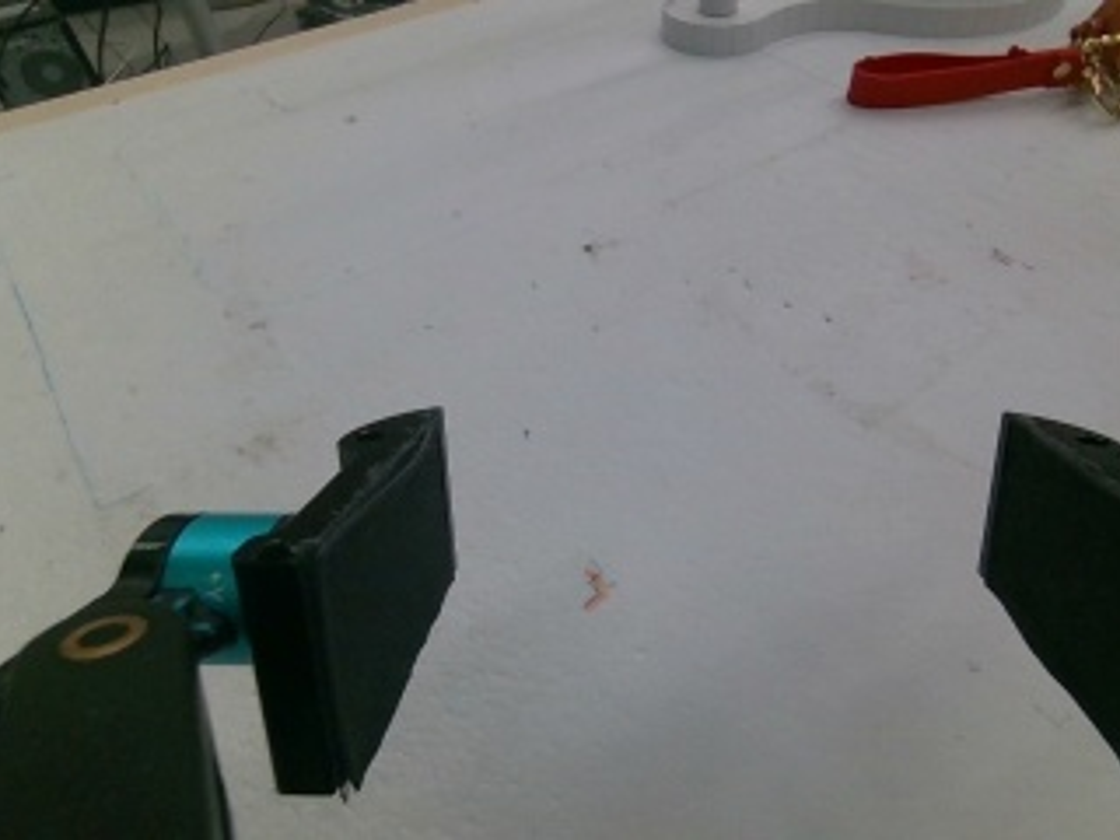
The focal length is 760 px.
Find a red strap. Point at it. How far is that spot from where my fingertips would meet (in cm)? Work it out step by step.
Where the fingertips would meet: pixel (709, 471), depth: about 11.4 cm
Red strap: pixel (908, 78), depth: about 35.6 cm
Ahead = object depth - fingertip depth = 35.6 - 11.4 = 24.2 cm
Right of the fingertips: about 11.4 cm
Down from the fingertips: about -16.8 cm
Straight-line distance = sqrt(ahead^2 + right^2 + down^2) = sqrt(24.2^2 + 11.4^2 + (-16.8)^2) = 31.6 cm
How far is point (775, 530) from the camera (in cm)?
19.4
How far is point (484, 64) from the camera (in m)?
0.415
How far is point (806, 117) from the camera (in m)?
0.367
